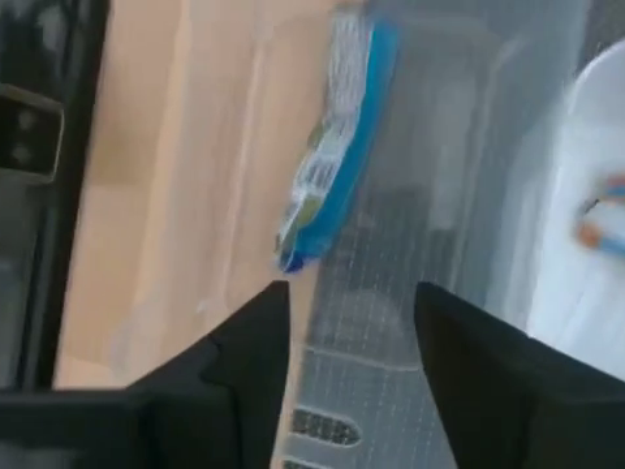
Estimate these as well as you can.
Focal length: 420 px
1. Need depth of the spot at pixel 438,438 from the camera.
8 inches
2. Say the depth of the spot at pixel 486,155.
8 inches
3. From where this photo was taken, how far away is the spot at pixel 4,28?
9 inches
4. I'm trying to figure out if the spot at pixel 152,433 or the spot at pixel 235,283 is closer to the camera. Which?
the spot at pixel 152,433
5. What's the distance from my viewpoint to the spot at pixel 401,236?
8 inches
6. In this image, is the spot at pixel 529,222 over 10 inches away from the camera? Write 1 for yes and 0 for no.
0
